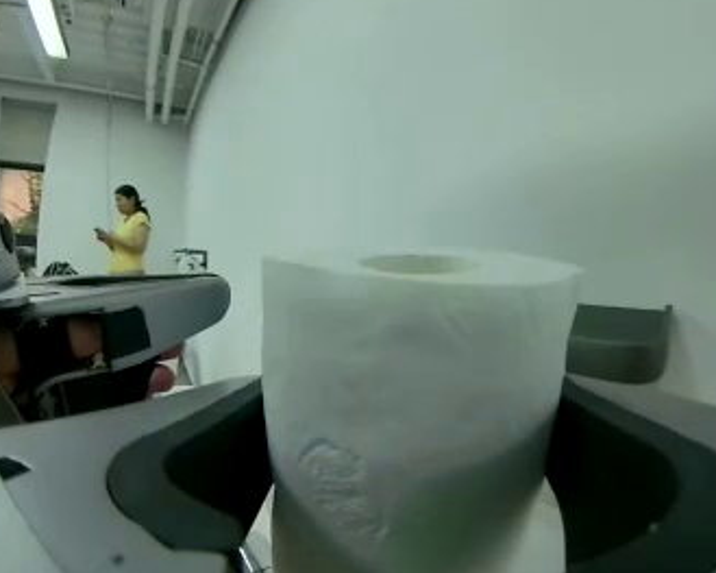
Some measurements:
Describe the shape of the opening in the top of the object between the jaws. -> A round hole
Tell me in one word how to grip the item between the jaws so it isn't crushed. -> Gently
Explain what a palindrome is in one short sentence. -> A palindrome is a word or phrase that reads the same forwards and backwards.
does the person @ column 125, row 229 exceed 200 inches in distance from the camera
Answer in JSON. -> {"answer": false}
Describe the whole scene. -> A white paper roll sits between the dark-padded jaws of a gripper, close to the camera. Behind it is a pale room with a plain wall and exposed pipes along the ceiling. In the background, someone in a yellow top stands looking down at something in their hands.
